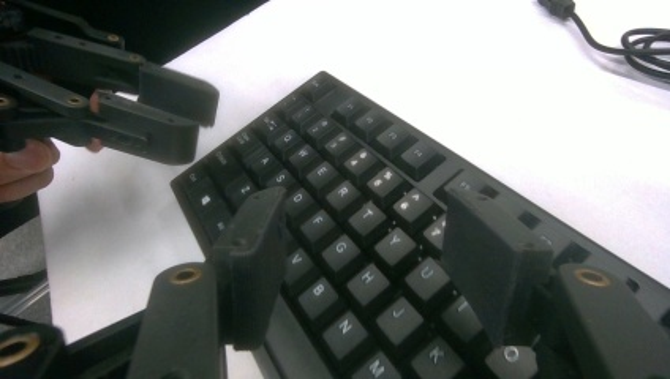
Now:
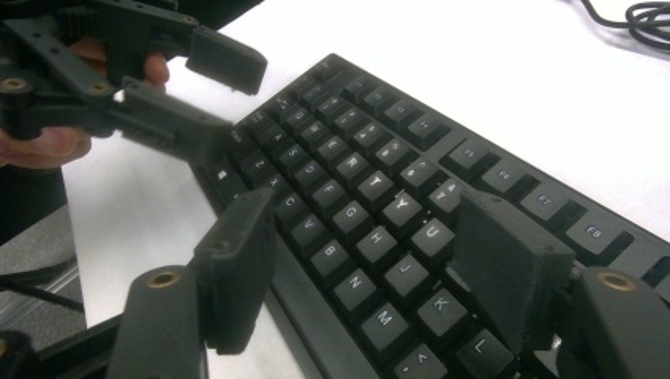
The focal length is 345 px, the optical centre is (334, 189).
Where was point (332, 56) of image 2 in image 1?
[322, 73]
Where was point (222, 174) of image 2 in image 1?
[205, 199]
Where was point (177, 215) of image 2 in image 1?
[158, 240]
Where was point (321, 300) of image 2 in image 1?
[309, 346]
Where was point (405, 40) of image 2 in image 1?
[397, 57]
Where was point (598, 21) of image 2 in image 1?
[593, 45]
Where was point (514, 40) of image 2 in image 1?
[509, 61]
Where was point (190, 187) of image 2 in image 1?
[172, 209]
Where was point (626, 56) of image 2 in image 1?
[622, 83]
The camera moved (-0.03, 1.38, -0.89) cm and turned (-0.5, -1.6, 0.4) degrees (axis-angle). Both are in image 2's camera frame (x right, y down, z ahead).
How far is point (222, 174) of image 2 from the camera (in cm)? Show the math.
Match in image 1: (205, 199)
Lens distortion: small
Corrected for the turn = (205, 199) rotated by (0.5, 1.6, -0.4) degrees = (216, 197)
Parallax in y = 197 - 174 = 23 px
Pixels from centre = 197 - 189 = 8 px
Depth = (focal length * move down - pixels from centre * move ahead) / parallax = (345 * 1.38 - 8 * (-0.89)) / 23 = (476.1 - (-7.12)) / 23 = 483.22 / 23 = 21.0 cm
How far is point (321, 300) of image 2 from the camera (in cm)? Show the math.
Match in image 1: (309, 346)
Lens distortion: small
Corrected for the turn = (309, 346) rotated by (0.5, 1.6, -0.4) degrees = (320, 342)
Parallax in y = 342 - 300 = 42 px
Pixels from centre = 342 - 189 = 153 px
Depth = (focal length * move down - pixels from centre * move ahead) / parallax = (345 * 1.38 - 153 * (-0.89)) / 42 = (476.1 - (-136.17)) / 42 = 612.27 / 42 = 14.6 cm
